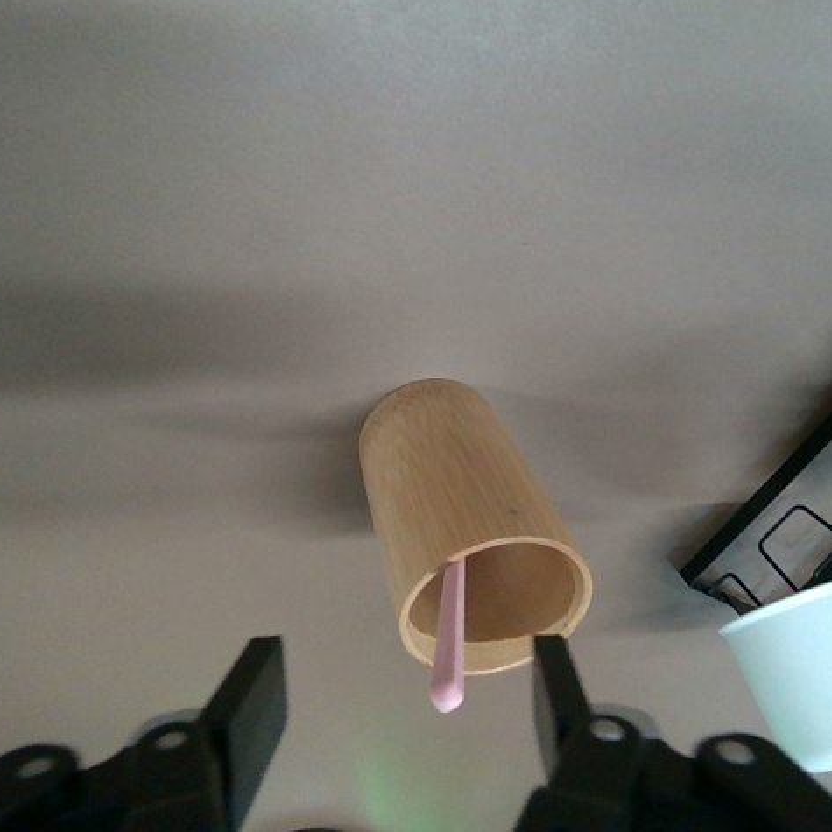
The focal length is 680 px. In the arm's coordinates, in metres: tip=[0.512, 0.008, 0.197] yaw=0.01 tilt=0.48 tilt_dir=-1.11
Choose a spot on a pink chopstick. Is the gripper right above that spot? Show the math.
Pink chopstick: at (451, 638)
Where the gripper would land: (333, 329)
Error right in the image ≈ 0.016 m
Error up in the image ≈ -0.024 m
Image right, in the arm's axes = (cos(yaw), sin(yaw)) = (cos(0.01), sin(0.01)) = (1.000, 0.010)
Image up, in the arm's axes = (-sin(yaw), cos(yaw)) = (-0.010, 1.000)
Move = error right × image right + error up × image up = 0.016 × (1.000, 0.010) + (-0.024) × (-0.010, 1.000) = (0.016, -0.024) m
Goal = tip + move = (0.512, 0.008) + (0.016, -0.024) = (0.528, -0.016) m
Distance to move = √(0.016² + (-0.024)²) = 0.029 m
Lined up (within 0.02 m)? 0.029 ≥ 0.02, so no
